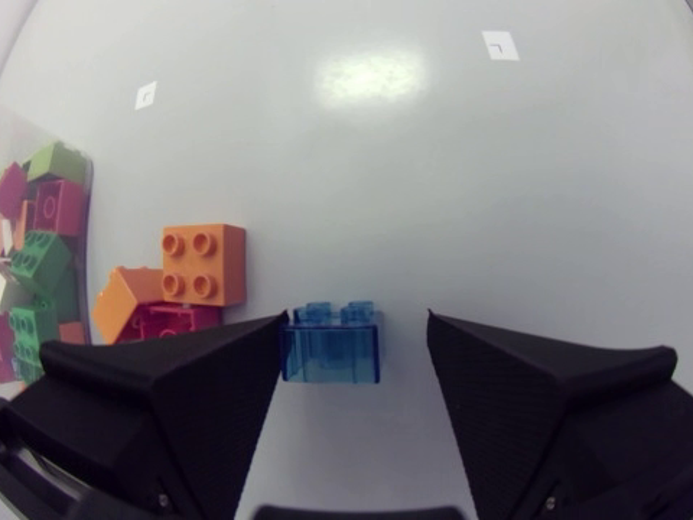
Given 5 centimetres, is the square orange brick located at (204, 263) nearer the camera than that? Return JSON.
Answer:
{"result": false}
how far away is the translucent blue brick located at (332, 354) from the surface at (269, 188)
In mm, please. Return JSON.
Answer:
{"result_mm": 76}
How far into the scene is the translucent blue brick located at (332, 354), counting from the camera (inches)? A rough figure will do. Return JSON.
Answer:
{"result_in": 4}
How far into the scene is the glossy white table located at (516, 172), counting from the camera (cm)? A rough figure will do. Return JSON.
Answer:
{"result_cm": 12}
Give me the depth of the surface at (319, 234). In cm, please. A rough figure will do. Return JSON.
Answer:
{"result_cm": 13}
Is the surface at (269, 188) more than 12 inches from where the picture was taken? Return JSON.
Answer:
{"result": false}
